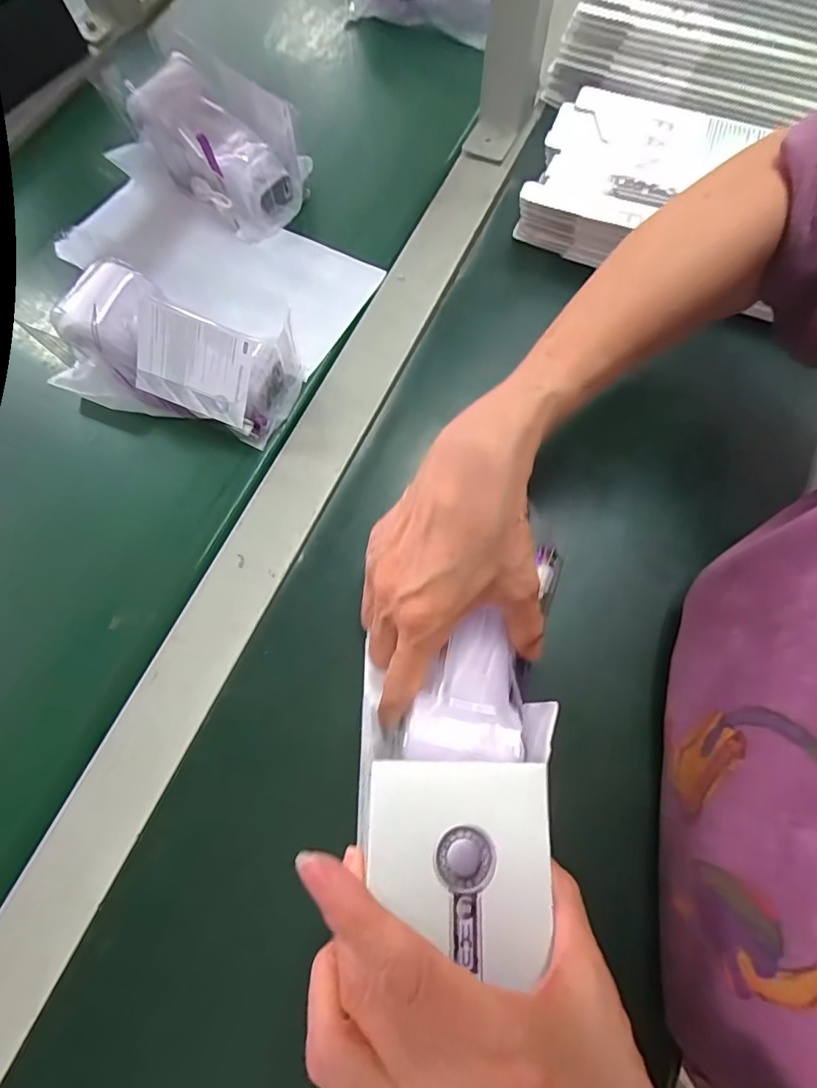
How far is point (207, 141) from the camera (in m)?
0.392
